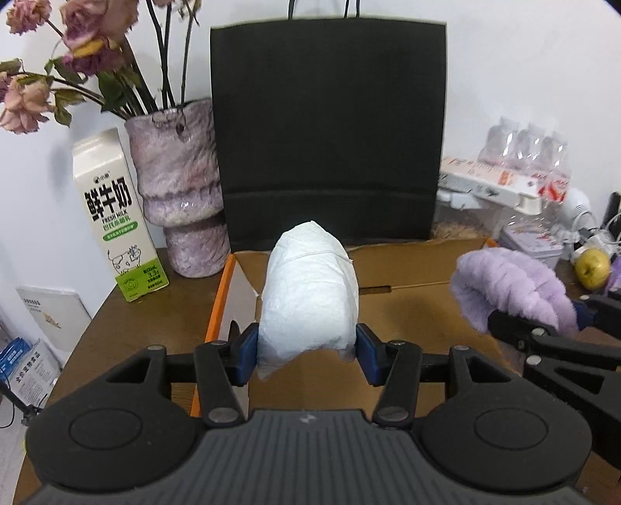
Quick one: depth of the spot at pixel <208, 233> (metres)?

I'd say 0.38 m.

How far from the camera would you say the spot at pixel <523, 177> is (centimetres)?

30 cm.

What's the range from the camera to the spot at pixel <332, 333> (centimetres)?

Roughly 12 cm from the viewpoint.

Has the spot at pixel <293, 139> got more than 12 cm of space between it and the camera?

yes

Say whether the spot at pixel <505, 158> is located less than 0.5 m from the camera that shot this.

yes

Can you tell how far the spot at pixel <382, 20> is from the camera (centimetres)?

The camera is 21 cm from the spot at pixel <382, 20>.

